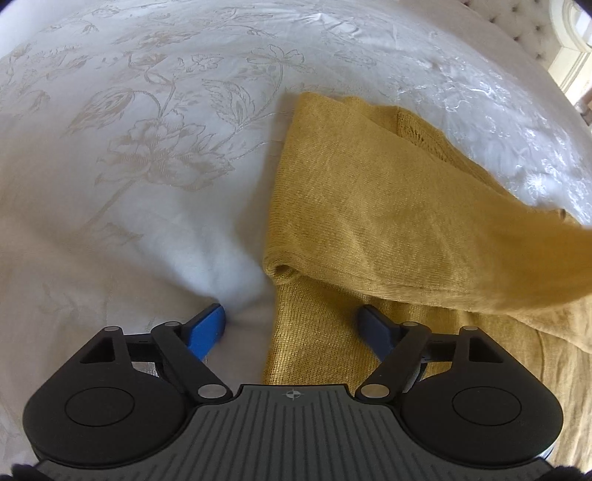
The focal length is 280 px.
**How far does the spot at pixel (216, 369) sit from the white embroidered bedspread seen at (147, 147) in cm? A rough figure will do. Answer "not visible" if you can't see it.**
approximately 14 centimetres

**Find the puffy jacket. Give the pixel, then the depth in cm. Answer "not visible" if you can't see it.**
not visible

